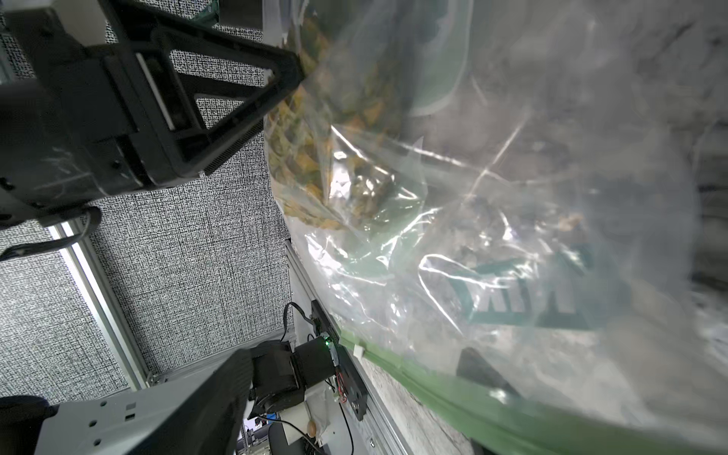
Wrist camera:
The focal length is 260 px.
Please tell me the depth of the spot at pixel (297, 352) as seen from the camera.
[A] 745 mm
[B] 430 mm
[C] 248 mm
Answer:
[B] 430 mm
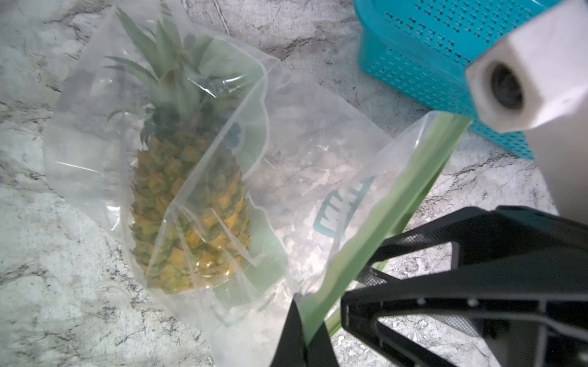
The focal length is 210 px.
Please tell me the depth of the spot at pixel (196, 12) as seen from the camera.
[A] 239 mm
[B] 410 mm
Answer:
[A] 239 mm
